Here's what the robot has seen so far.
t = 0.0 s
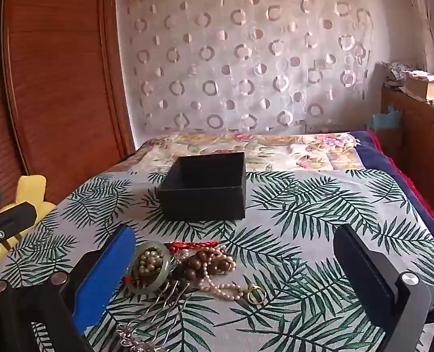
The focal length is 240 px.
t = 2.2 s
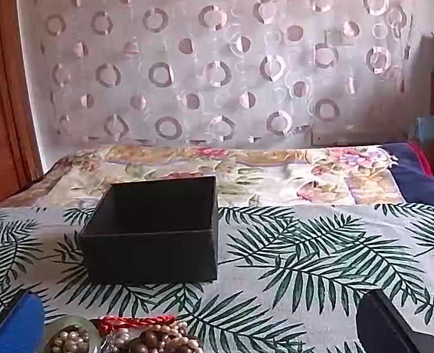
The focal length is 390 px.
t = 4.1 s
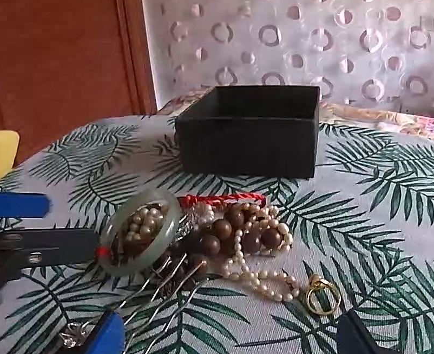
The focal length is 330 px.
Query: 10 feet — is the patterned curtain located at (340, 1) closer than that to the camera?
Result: Yes
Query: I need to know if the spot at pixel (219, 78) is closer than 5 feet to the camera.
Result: No
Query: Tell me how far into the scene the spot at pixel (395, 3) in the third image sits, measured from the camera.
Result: 5 feet
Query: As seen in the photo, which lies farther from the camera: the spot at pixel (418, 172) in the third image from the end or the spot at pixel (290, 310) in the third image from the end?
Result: The spot at pixel (418, 172) in the third image from the end
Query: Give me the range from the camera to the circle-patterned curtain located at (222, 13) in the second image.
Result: 7 feet
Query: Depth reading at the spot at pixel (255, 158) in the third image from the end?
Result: 4 feet
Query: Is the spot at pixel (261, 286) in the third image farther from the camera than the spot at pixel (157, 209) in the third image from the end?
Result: No
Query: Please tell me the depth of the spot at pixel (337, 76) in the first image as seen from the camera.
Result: 6 feet
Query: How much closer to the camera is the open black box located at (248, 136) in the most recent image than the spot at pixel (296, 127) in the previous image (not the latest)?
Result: 6 feet
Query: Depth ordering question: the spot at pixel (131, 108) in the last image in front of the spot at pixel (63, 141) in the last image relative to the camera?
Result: No
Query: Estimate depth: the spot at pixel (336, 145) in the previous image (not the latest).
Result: 7 feet
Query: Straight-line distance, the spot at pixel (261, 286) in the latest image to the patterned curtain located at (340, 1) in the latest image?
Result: 7 feet
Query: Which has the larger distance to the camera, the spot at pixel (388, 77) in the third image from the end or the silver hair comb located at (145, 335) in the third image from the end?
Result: The spot at pixel (388, 77) in the third image from the end
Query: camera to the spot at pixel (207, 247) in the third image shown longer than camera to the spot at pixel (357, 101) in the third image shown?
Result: No
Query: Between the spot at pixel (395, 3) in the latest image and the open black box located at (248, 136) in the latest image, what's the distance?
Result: 6 feet
